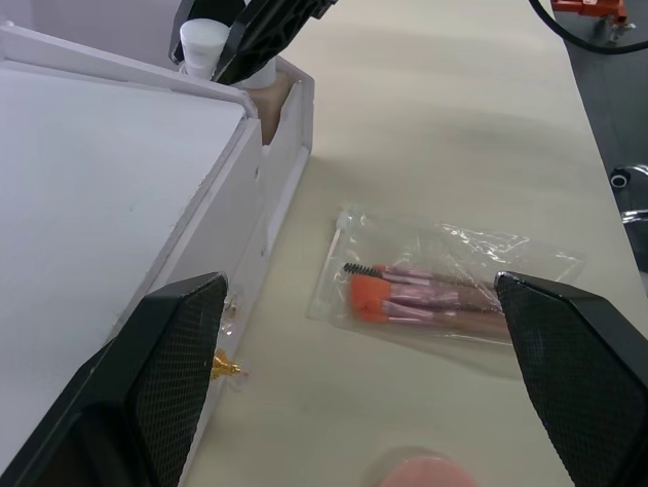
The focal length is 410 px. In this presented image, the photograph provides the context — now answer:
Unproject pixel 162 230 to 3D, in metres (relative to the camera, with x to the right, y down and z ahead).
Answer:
(-0.049, -0.004, 0.123)

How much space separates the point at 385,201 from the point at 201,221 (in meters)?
0.182

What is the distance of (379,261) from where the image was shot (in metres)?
0.263

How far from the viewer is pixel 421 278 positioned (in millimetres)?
254

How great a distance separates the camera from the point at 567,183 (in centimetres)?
31.2

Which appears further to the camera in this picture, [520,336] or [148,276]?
[148,276]

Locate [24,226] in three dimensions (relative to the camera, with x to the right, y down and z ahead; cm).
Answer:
(-9.0, -0.5, 12.1)

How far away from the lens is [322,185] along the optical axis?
0.306 metres

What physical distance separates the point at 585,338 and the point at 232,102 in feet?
0.475

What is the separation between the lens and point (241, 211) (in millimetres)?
174

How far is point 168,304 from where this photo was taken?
74 millimetres

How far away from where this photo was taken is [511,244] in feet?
0.892

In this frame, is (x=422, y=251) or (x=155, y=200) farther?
(x=422, y=251)

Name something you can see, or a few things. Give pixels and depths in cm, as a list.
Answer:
- peach-beige bottle [269,101]: 25.2 cm

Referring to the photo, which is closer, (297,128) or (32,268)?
(32,268)

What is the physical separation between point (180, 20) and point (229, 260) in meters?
0.135

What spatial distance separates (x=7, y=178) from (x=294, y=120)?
0.172m

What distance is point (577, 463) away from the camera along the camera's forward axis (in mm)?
70
